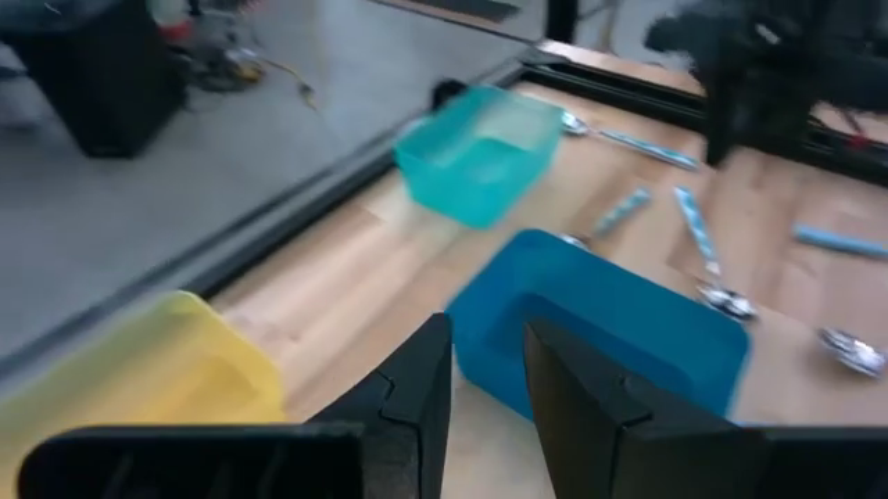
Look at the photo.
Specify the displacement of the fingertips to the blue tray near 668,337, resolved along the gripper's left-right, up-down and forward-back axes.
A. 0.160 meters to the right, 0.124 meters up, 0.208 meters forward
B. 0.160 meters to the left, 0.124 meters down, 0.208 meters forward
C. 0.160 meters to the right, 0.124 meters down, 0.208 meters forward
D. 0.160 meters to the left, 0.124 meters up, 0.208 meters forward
C. 0.160 meters to the right, 0.124 meters down, 0.208 meters forward
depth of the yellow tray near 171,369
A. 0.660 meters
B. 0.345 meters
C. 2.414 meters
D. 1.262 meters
B. 0.345 meters
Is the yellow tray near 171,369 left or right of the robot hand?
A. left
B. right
A. left
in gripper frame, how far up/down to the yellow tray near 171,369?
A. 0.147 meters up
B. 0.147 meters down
B. 0.147 meters down
